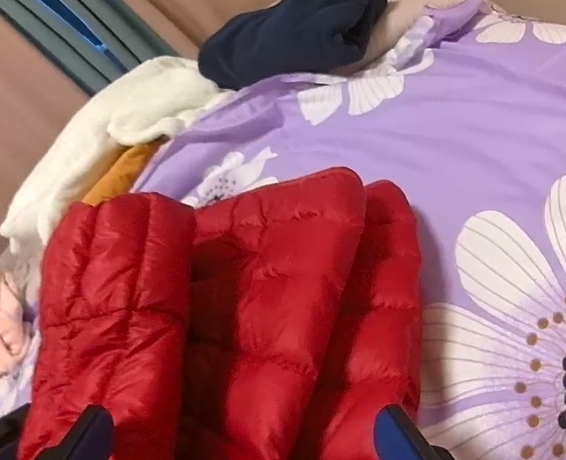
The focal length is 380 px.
I need the actual distance from the surface at [507, 344] to the surface at [503, 57], not the on-screen one. In centimetres, please. Around 31.4 cm.
between the surface at [123, 163] and the surface at [507, 344] which is further from camera I think the surface at [123, 163].
how far away is the surface at [123, 163] from the surface at [326, 451]
In centimetres, please. The distance is about 60.4 cm.
the surface at [36, 37] further from lens than the surface at [224, 226] yes
Along the viewing direction, how far away is the surface at [402, 162]? In centimetres, please. Depth: 32.4 cm.
